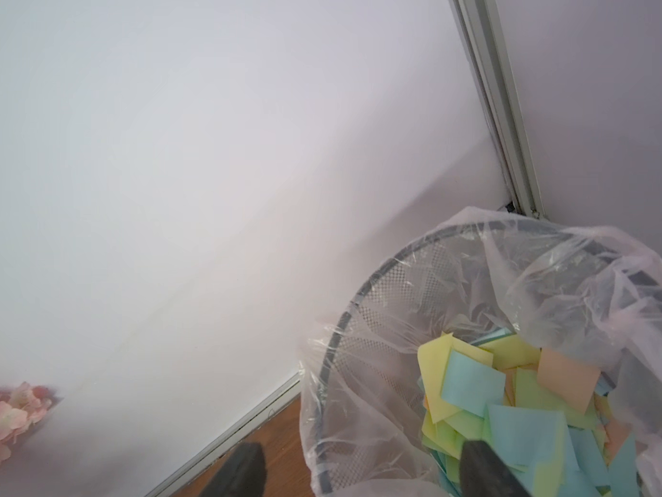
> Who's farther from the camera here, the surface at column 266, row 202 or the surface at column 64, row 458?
The surface at column 64, row 458.
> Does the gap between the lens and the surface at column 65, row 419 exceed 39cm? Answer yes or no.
Yes.
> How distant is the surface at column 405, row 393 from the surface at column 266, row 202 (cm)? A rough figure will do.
27cm.
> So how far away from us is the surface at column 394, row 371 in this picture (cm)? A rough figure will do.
32cm.
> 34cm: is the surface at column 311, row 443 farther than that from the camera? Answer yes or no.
No.
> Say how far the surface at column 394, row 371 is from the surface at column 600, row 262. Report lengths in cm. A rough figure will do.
19cm.
